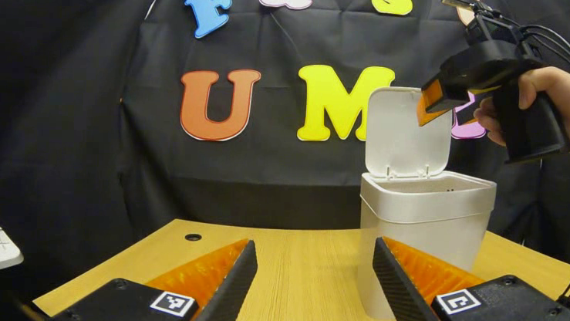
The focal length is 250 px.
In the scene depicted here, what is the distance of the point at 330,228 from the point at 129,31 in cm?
114.3

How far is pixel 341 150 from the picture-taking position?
2.554ft

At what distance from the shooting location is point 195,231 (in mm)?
711

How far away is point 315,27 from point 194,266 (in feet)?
2.962

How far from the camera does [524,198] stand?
2.043 feet

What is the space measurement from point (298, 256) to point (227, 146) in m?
0.443

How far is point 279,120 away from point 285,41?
0.329 m

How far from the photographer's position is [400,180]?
421 millimetres

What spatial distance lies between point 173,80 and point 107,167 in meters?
0.426

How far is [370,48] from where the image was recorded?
2.525ft

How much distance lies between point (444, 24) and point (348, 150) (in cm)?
74.4

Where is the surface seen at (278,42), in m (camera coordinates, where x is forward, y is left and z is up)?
(0.780, 0.036, 0.467)

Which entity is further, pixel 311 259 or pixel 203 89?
pixel 203 89

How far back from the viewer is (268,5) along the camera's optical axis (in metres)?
0.769

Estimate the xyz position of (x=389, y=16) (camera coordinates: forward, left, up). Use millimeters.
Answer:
(755, -396, 646)

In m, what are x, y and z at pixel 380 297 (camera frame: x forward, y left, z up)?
(0.307, -0.137, -0.246)

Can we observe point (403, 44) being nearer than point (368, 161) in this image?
No

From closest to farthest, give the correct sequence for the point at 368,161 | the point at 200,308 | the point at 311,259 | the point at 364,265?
the point at 200,308 → the point at 364,265 → the point at 368,161 → the point at 311,259

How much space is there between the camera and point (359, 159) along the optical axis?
775 millimetres

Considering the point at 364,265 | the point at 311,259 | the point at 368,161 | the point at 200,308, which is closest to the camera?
the point at 200,308

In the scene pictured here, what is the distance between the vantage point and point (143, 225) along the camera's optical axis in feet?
2.627

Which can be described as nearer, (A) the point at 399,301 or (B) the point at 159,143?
(A) the point at 399,301

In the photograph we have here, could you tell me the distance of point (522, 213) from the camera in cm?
63.0
